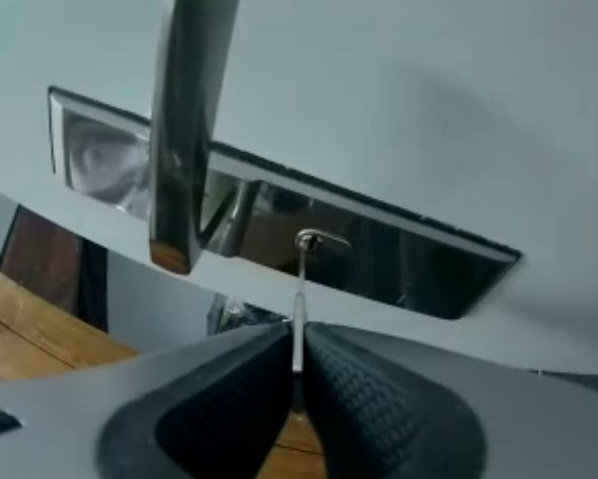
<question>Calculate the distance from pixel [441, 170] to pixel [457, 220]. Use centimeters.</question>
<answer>4.0</answer>
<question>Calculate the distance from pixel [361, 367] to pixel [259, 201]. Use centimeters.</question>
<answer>13.5</answer>
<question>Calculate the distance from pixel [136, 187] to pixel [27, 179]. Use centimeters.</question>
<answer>13.8</answer>
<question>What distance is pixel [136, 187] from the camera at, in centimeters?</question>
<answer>20.9</answer>
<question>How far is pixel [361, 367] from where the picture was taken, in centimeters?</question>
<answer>8.6</answer>
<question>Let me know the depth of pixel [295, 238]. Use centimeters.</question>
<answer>21.5</answer>
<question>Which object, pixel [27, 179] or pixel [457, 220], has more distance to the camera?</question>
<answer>pixel [27, 179]</answer>
